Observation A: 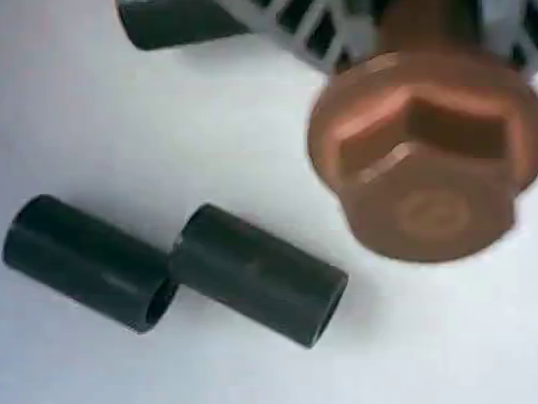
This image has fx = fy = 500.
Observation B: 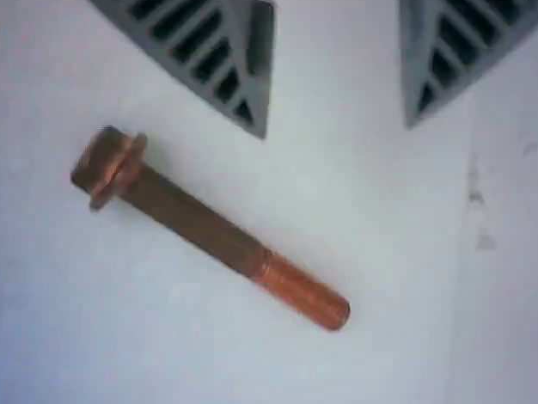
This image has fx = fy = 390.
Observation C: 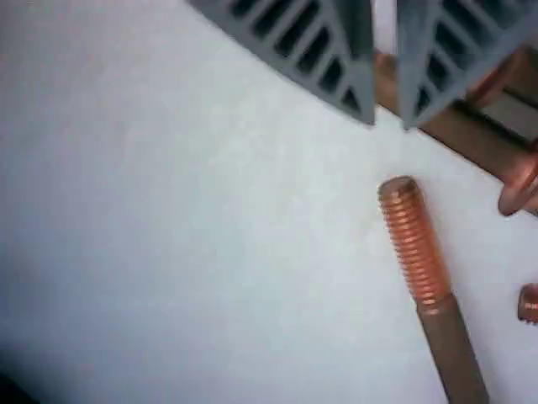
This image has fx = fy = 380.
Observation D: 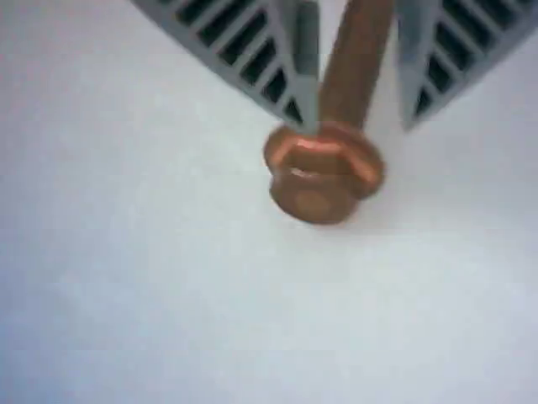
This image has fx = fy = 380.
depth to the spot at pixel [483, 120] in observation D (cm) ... 15.5
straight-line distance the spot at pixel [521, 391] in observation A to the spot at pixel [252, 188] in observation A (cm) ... 14.6
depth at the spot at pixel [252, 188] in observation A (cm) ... 22.7
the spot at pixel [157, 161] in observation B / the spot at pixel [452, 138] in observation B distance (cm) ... 16.7
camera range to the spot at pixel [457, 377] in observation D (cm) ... 21.9
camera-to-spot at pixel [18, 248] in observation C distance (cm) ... 17.9
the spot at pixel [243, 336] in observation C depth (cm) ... 16.8
